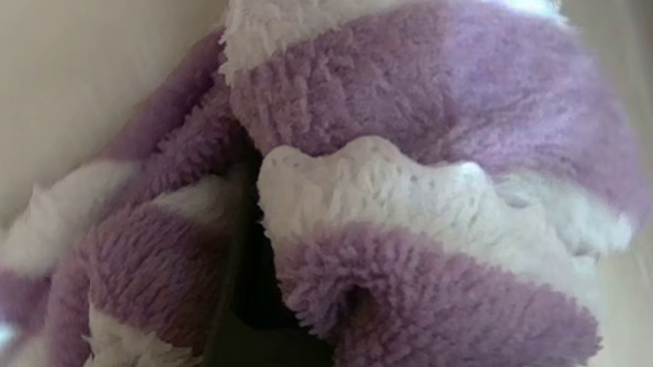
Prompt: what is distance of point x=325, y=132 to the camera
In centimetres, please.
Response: 9.2

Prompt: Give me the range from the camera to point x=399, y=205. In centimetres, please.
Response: 8.4

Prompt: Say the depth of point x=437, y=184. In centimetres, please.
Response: 8.7

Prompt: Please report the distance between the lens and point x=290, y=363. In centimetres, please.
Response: 8.0

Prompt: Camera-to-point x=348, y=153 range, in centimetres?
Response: 8.9

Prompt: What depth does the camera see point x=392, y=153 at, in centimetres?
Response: 8.9

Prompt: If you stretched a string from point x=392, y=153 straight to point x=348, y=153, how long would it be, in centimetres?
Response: 0.6

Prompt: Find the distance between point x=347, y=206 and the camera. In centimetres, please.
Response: 8.3

